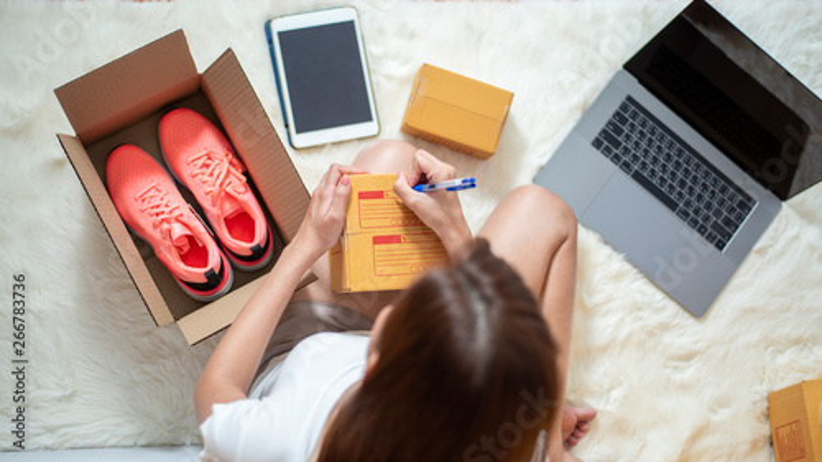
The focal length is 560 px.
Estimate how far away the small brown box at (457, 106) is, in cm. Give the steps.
Endpoints: (409, 95), (503, 127)
Real span ≈ 16.1 cm
Apparent span = √((503 − 409)² + (127 − 95)²) = 99 px
Distance from the camera = focal length × real span / apparent span = 560 × 16.1 / 99 = 91.1 cm
